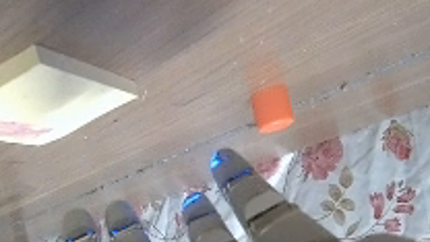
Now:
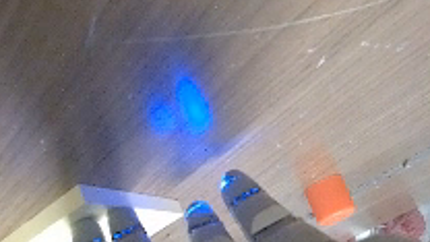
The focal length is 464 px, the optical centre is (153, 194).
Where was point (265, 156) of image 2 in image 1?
[226, 49]
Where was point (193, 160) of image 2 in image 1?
[160, 37]
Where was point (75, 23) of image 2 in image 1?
out of view
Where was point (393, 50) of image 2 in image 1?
out of view
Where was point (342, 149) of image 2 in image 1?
[295, 58]
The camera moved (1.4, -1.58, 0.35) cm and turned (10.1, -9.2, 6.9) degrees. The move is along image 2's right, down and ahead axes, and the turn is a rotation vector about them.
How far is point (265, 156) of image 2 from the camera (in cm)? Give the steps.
Match in image 1: (226, 49)
Lens distortion: small, but non-square pixels can throw off triangulation
Estimated depth ≈ 24.1 cm
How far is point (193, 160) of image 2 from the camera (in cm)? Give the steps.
Match in image 1: (160, 37)
Lens distortion: small, but non-square pixels can throw off triangulation
Estimated depth ≈ 21.4 cm
